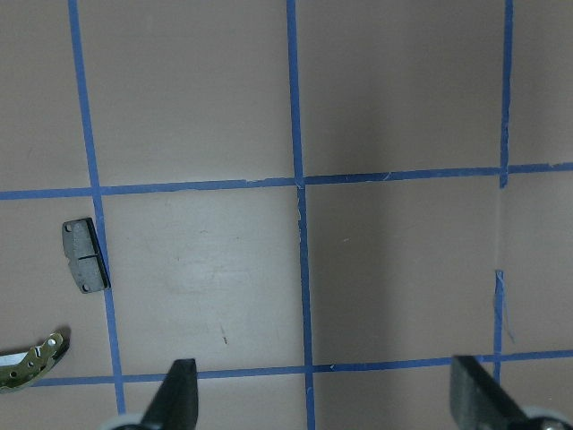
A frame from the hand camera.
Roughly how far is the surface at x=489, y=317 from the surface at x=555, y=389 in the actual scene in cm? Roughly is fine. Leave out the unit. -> 14
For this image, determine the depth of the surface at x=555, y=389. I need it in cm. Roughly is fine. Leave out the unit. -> 54
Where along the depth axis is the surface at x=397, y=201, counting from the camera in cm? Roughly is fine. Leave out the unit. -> 49
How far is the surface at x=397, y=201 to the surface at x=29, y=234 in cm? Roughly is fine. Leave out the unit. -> 44
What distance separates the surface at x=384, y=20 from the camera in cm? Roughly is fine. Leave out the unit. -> 46
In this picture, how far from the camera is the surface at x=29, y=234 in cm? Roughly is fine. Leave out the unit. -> 49
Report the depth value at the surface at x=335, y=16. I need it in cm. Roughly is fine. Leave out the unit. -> 46
